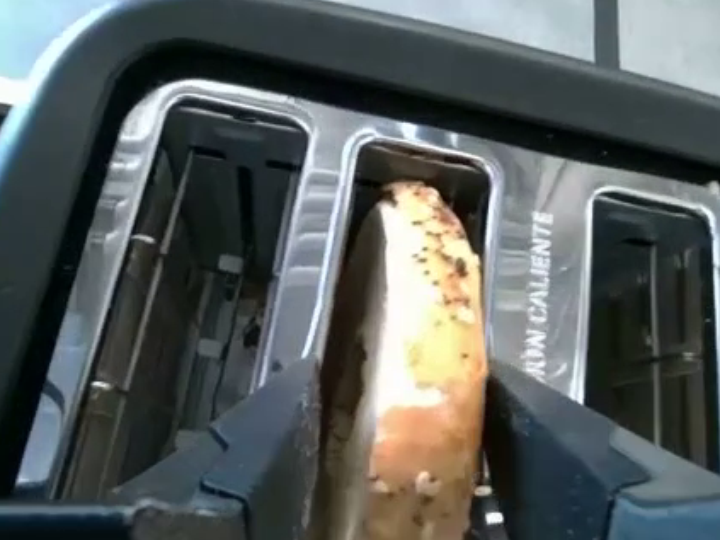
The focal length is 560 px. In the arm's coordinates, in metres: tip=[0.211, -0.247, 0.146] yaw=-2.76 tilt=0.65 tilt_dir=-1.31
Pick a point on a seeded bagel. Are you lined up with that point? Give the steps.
Seeded bagel: pixel (417, 348)
Spot straight below the gripper: (400, 385)
Offset right in the picture: about 0.000 m
Offset up in the picture: about 0.004 m
Picture right, in the arm's axes = (cos(yaw), sin(yaw)) = (cos(-2.76), sin(-2.76)) = (-0.928, -0.372)
Picture up, in the arm's axes = (-sin(yaw), cos(yaw)) = (0.372, -0.928)
Move = offset right * picture right + offset up * picture up = 0.000 * (-0.928, -0.372) + 0.004 * (0.372, -0.928) = (0.001, -0.004) m
Goal = tip + move = (0.211, -0.247) + (0.001, -0.004) = (0.212, -0.251) m
Length of the move = sqrt(0.001^2 + (-0.004)^2) = 0.004 m
Lined up (within 0.02 m)? 0.004 < 0.02, so yes
